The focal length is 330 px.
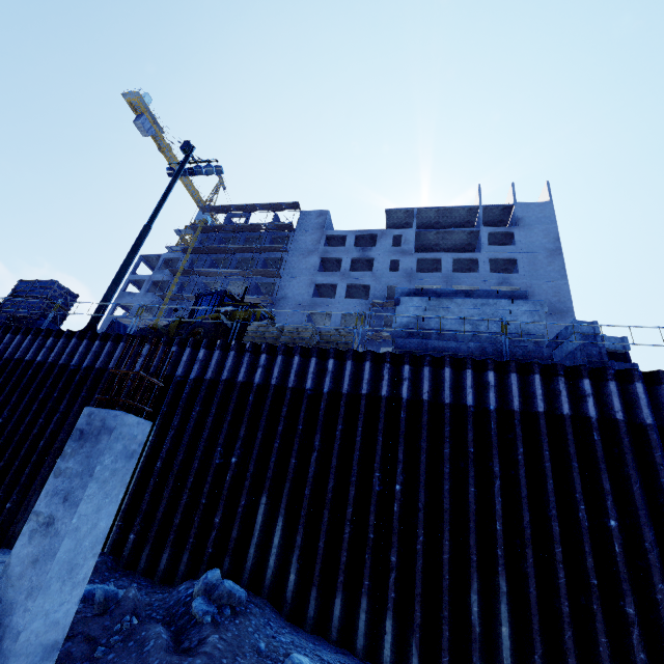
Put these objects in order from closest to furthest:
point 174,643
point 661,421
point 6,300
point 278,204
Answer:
point 174,643, point 661,421, point 6,300, point 278,204

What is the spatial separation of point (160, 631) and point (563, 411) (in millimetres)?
8503

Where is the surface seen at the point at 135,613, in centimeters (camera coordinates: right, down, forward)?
(-323, 463, 546)

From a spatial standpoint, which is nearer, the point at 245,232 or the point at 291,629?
the point at 291,629

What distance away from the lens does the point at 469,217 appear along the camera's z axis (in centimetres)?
4378

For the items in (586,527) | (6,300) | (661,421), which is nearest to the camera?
(586,527)

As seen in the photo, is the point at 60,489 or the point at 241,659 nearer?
the point at 60,489

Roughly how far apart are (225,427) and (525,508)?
7.03 m

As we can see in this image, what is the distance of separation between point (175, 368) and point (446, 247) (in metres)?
41.0

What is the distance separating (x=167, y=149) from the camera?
5938cm

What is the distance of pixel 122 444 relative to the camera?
14.3 ft

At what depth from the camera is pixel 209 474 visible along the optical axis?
8.17 metres

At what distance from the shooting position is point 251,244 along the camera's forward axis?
163 ft

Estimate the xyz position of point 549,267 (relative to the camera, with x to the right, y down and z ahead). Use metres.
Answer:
(23.53, -7.02, 35.94)

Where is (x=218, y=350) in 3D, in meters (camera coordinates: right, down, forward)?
(-3.39, 0.54, 9.90)

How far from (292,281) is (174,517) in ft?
117

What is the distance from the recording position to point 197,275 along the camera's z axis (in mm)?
43062

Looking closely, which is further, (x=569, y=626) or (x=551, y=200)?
(x=551, y=200)

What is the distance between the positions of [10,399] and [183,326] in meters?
6.03

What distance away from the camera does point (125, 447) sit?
439cm

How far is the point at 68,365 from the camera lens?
10.9 metres

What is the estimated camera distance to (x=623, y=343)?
26.8ft

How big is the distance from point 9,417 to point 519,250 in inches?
1702
